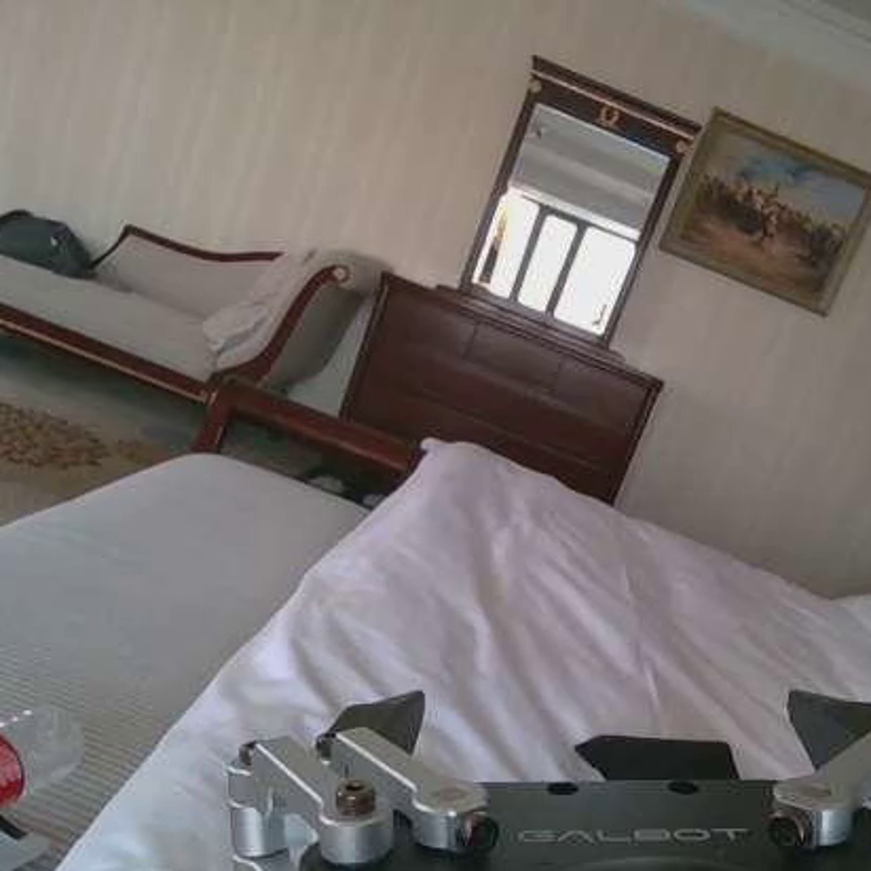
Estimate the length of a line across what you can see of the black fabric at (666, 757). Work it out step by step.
Physical span ≈ 13.5 cm
Endpoints: (582, 757), (732, 757)
Span in the image = 732 − 582 = 150 px
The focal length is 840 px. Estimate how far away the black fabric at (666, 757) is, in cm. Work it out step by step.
Distance = focal length × physical span ÷ span in the image = 840 × 13.5 ÷ 150 = 75.6 cm
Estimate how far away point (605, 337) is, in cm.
361.0
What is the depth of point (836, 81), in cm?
341.8
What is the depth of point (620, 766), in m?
0.725
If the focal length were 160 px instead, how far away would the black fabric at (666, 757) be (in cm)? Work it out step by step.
Distance = focal length × physical span ÷ span in the image = 160 × 13.5 ÷ 150 = 14.4 cm
